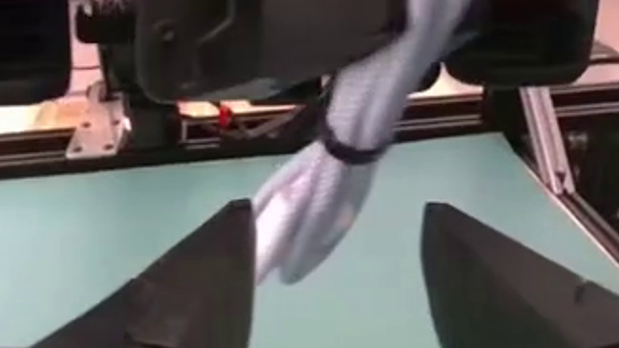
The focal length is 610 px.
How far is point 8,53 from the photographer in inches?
5.59

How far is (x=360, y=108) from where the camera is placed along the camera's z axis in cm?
10.6

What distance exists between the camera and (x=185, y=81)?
0.131m

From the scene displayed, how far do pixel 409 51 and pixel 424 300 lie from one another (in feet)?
1.421

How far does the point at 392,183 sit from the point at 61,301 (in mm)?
344

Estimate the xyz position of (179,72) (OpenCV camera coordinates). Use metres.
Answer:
(-0.028, -0.022, 0.130)

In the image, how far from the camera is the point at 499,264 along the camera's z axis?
8.2 centimetres

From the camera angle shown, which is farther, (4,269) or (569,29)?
(4,269)

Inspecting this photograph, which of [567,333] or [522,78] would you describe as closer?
[567,333]

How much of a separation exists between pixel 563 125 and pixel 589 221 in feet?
0.599

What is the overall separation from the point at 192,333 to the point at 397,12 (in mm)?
58

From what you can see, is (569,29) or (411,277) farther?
(411,277)

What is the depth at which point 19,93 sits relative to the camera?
0.470 feet

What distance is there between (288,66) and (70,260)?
48.2cm

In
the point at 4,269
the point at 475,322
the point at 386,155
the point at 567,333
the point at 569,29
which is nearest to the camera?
the point at 567,333

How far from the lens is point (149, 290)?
0.072 meters

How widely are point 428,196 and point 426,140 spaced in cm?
11.7

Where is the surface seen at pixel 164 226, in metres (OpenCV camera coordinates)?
(-0.138, 0.049, 0.578)

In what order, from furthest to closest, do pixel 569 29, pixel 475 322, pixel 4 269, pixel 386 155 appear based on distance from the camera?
1. pixel 386 155
2. pixel 4 269
3. pixel 569 29
4. pixel 475 322

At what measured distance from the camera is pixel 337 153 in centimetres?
11.2

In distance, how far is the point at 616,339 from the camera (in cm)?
6.3

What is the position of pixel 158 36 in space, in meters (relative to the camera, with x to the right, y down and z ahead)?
(-0.032, -0.029, 0.127)

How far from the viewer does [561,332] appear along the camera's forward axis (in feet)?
0.216
